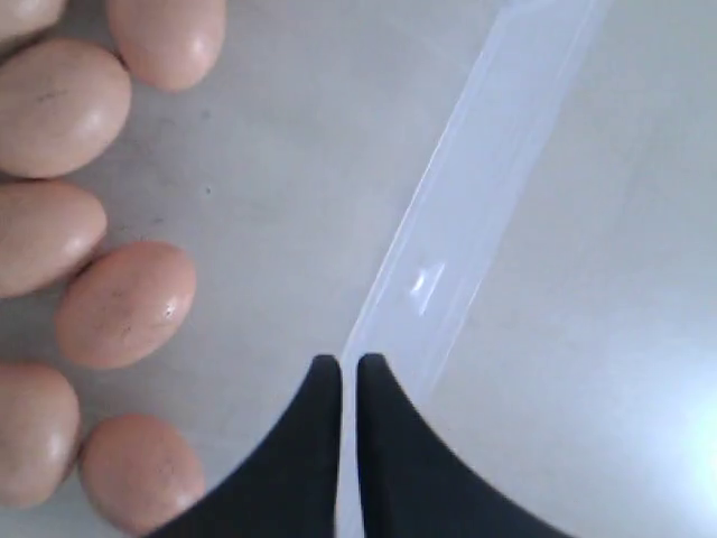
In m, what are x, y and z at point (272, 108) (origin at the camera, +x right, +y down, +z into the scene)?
(-0.039, -0.064, 0.257)

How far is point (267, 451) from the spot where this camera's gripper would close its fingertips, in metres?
0.041

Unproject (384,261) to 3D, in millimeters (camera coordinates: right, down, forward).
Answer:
(15, 9, 290)

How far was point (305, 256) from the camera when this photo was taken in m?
0.275

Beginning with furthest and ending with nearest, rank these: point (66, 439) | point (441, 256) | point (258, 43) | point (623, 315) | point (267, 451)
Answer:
1. point (623, 315)
2. point (441, 256)
3. point (258, 43)
4. point (66, 439)
5. point (267, 451)

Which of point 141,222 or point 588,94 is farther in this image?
point 588,94

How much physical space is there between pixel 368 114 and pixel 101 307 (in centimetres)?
15.0

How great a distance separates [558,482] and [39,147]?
344 mm

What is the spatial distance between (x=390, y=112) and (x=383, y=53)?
0.028 metres

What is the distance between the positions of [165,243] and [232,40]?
0.312 ft

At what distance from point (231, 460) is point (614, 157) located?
0.274m

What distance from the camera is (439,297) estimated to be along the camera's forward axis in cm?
30.5

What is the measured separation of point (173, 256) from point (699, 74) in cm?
33.1

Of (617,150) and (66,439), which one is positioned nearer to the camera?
(66,439)

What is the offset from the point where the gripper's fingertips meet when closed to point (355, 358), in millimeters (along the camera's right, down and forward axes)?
(0, 28, 173)

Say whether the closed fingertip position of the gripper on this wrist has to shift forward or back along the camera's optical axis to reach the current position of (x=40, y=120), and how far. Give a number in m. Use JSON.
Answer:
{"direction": "forward", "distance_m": 0.065}

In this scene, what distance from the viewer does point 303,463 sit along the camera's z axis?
7.7cm

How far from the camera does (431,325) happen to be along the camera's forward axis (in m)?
0.306

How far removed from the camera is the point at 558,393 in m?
0.345

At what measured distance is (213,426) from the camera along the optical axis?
27.3 centimetres

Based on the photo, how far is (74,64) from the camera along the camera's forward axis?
0.618 ft

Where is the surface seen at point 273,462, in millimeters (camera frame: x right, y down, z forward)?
(-11, 30, 77)

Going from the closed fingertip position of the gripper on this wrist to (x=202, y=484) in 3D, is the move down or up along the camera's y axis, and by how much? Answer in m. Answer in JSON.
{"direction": "down", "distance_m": 0.070}

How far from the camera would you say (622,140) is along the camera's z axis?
33.2cm

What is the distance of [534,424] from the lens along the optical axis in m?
0.343

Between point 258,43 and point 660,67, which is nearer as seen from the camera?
point 258,43

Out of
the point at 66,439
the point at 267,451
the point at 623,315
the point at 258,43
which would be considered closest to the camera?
the point at 267,451
